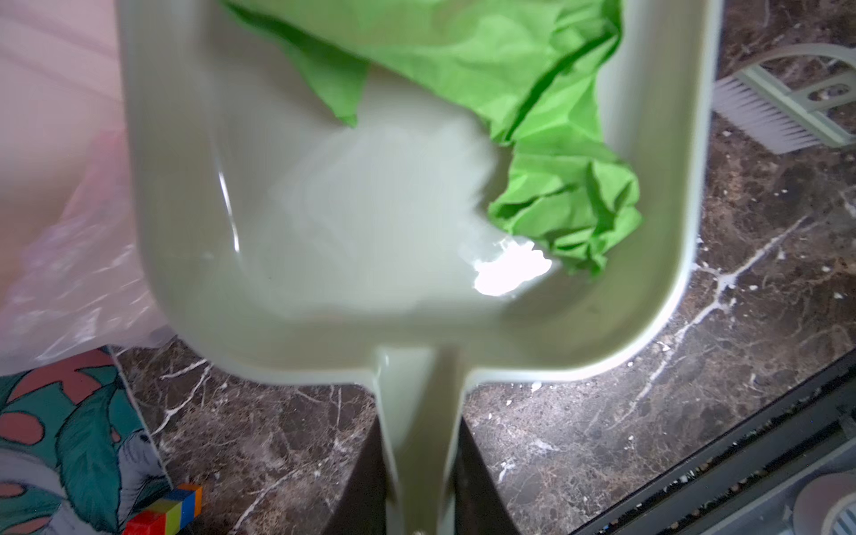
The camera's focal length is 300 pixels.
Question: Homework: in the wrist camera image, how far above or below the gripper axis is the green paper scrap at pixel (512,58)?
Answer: Should be 9.6 centimeters up.

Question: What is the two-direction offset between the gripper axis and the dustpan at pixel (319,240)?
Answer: Slide 2.9 centimeters to the left and 5.1 centimeters up.

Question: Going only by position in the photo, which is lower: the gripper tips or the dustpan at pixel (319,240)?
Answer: The gripper tips are lower in the photo.

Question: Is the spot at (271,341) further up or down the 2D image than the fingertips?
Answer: In the 2D image, the spot at (271,341) appears further up.

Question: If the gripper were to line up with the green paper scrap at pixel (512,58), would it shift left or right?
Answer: That's right.

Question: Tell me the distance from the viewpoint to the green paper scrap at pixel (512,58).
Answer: Maybe 7.2 centimeters.

